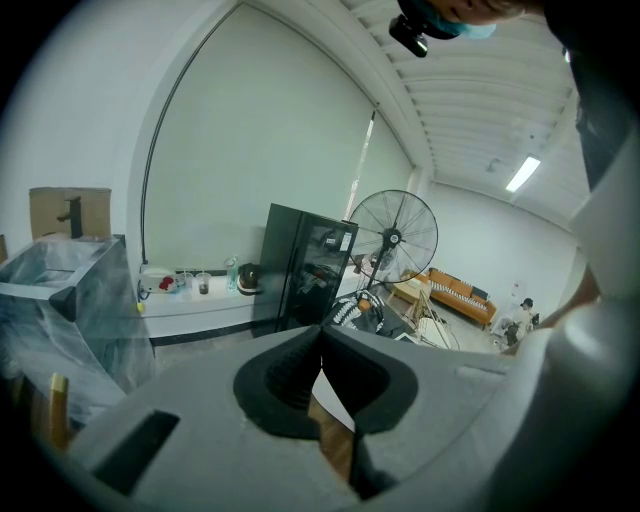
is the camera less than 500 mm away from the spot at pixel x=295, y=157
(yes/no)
No
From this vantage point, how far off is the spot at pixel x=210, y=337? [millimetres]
The camera's distance to the spot at pixel x=210, y=337 comes out to 901 mm.
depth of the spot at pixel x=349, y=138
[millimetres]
The camera sees the spot at pixel x=349, y=138 at a depth of 1333 mm.
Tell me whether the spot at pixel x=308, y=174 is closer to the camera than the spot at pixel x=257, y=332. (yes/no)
No
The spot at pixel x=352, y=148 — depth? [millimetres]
The camera's distance to the spot at pixel x=352, y=148 comes out to 1410 mm.
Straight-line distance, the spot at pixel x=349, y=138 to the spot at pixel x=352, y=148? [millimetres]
The spot at pixel x=349, y=138 and the spot at pixel x=352, y=148 are 112 mm apart.
